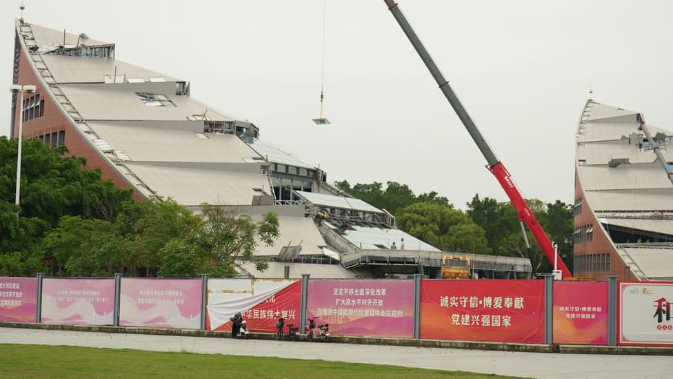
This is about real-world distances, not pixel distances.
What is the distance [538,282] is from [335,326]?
26.4 ft

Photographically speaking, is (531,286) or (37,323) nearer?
(531,286)

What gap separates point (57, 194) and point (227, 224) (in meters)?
12.4

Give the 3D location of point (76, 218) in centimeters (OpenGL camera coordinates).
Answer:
(-1576, -175, -5372)

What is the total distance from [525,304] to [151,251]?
85.0 ft

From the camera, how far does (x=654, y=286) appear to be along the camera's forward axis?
29.8 m

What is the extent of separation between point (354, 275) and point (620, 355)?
4467cm

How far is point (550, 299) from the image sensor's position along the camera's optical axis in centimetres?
3020

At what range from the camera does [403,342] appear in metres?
32.1

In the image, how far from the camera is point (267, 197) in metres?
78.8

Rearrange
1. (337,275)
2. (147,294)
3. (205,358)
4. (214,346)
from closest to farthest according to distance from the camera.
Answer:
1. (205,358)
2. (214,346)
3. (147,294)
4. (337,275)

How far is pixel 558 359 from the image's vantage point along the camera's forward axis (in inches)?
1046

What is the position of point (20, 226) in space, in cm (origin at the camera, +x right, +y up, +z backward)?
(-1913, -221, -5369)

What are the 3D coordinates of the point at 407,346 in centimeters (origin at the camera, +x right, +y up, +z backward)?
(257, -564, -3195)

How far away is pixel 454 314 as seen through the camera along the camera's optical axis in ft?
104

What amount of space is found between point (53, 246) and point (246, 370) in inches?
1383

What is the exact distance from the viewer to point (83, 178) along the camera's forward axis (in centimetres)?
6244

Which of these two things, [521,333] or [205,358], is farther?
[521,333]

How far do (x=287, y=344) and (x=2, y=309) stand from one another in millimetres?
17477

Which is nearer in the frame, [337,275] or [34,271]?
[34,271]

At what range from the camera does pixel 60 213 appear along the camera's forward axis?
191 ft

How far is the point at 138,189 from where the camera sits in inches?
2913

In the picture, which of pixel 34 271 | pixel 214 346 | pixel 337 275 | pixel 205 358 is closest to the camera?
pixel 205 358
